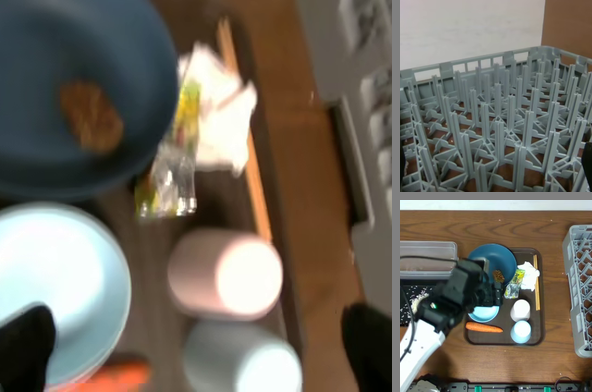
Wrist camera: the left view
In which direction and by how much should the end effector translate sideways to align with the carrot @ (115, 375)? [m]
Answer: Left 0.064 meters
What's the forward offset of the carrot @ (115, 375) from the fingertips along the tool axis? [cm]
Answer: 11.2 centimeters
